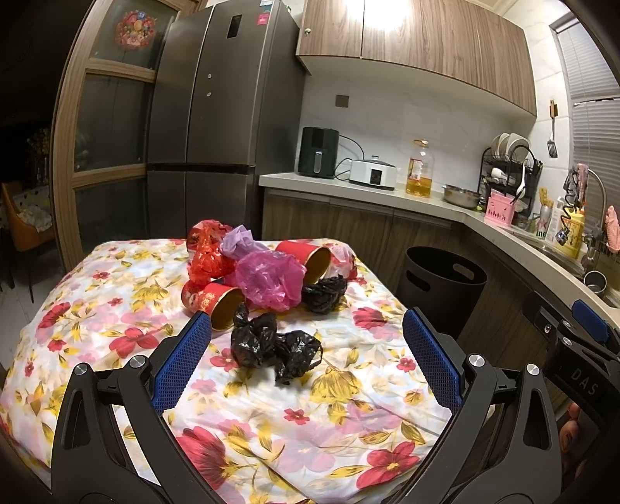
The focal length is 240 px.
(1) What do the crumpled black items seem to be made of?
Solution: They seem to be made of thin plastic.
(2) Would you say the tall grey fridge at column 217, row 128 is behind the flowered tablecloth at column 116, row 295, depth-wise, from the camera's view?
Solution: Yes
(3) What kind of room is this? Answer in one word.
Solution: Kitchen
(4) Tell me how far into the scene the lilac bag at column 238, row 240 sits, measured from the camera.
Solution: 0.33m
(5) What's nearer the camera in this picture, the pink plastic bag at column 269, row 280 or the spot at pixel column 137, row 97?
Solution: The pink plastic bag at column 269, row 280
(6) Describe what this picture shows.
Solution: Two gripper jaws with blue pads reach toward a pile of crumpled plastic bags and red paper cups on a flowered cloth, with a fridge, cabinets and a counter behind.
